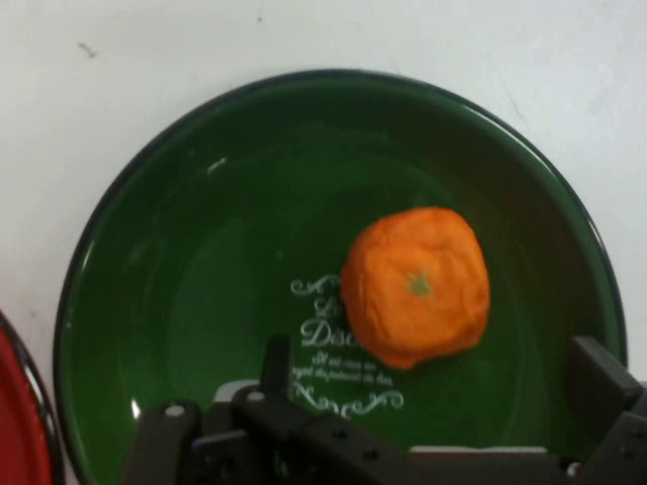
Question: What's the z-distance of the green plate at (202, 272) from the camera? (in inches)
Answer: 10.7

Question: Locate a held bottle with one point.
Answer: Not in the image

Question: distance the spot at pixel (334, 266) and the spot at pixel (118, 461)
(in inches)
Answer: 4.7

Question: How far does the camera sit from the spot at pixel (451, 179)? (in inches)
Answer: 10.7

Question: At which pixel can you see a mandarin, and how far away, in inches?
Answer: (418, 287), 9.1 inches

